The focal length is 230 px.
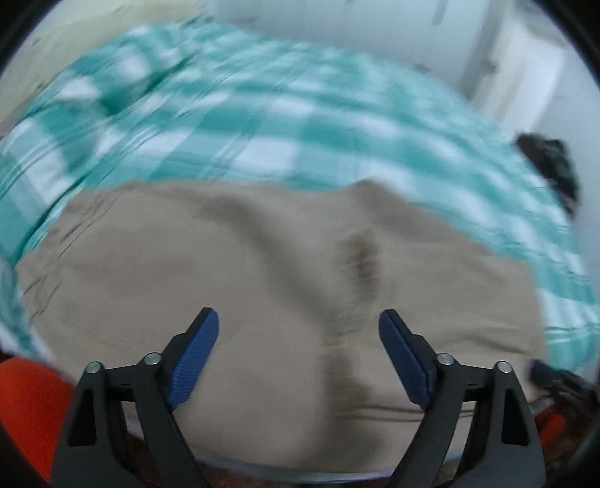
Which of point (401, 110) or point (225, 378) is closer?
point (225, 378)

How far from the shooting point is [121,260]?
0.455ft

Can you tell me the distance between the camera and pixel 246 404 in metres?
0.108

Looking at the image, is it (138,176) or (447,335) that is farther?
(138,176)

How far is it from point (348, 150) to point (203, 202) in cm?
22.1

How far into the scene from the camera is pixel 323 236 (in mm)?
198

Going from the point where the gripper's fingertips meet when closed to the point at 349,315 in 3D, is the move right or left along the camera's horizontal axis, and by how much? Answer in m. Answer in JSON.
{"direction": "right", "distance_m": 0.039}

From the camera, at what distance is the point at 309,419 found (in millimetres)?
108

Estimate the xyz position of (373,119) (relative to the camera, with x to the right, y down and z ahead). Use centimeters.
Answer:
(15.0, -25.2, 38.8)

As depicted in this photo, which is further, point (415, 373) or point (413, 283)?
point (413, 283)

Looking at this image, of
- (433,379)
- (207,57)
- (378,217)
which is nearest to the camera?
(433,379)

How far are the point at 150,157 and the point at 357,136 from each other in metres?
0.321

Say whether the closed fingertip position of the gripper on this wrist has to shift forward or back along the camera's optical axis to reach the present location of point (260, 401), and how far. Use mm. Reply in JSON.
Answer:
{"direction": "back", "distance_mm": 20}

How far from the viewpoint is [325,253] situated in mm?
191

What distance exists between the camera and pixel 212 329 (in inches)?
3.93

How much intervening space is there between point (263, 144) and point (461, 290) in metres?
0.305

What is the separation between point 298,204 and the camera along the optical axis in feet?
0.683

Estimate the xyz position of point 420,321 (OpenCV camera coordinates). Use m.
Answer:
(0.101, 0.060, 0.163)

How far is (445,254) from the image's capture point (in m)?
0.214

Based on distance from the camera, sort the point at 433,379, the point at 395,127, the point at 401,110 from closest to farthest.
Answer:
the point at 433,379 < the point at 395,127 < the point at 401,110

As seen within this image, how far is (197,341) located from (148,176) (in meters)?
0.247

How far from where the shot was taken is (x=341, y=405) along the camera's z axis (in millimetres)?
115

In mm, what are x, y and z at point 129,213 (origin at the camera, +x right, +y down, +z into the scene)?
(-157, -32, 174)

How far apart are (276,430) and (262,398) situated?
22 mm

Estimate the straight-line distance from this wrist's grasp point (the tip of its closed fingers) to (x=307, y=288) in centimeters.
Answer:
4.2

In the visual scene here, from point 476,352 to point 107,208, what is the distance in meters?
0.370

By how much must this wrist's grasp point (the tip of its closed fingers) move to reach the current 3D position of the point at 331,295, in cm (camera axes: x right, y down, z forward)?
(2.6, 0.1, 4.1)
